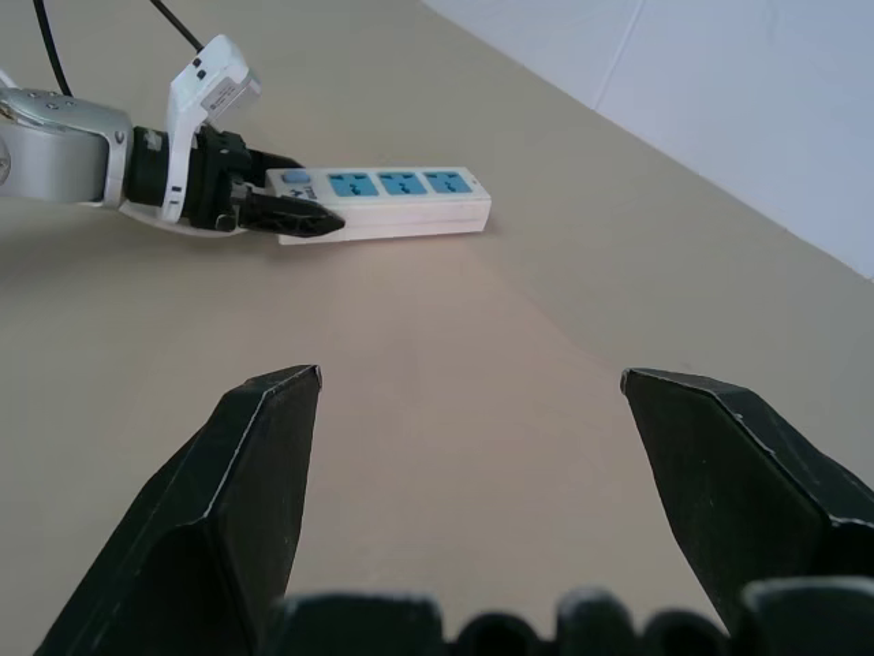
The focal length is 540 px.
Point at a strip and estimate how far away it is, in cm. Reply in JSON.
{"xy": [396, 198], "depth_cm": 41.7}
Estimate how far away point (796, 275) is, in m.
0.56
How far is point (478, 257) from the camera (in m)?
0.46
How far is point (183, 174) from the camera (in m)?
0.33
